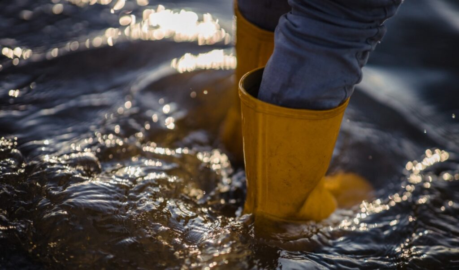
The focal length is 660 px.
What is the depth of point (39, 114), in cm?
116.2
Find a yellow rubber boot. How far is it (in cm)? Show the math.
Position in the image: (246, 62)
Edge pixels: (230, 151), (253, 24)
Span in the image = √((253 − 230)² + (151 − 24)²) = 129 px
Actual span ≈ 21.0 cm
Distance = focal length × actual span / span in the image = 660 × 21.0 / 129 = 107.4 cm
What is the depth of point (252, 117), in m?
0.904
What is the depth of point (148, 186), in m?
0.998
